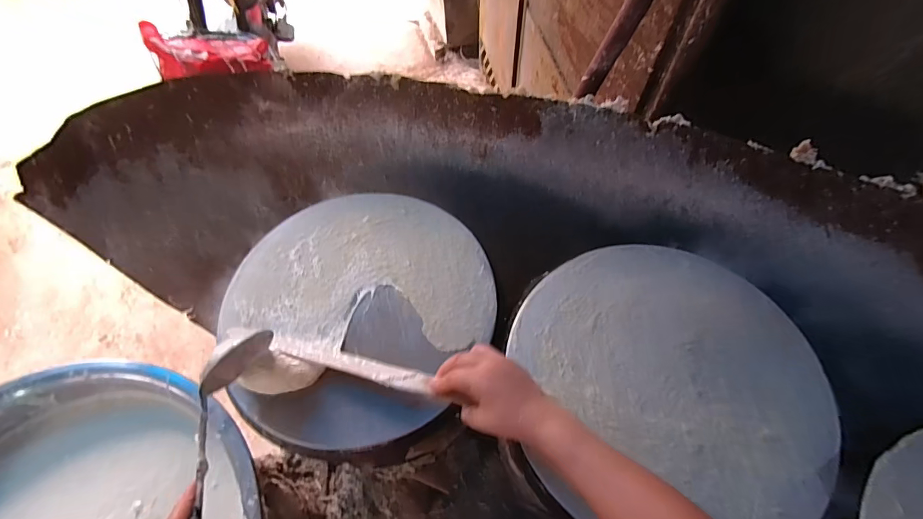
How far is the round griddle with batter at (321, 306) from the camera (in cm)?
57.2
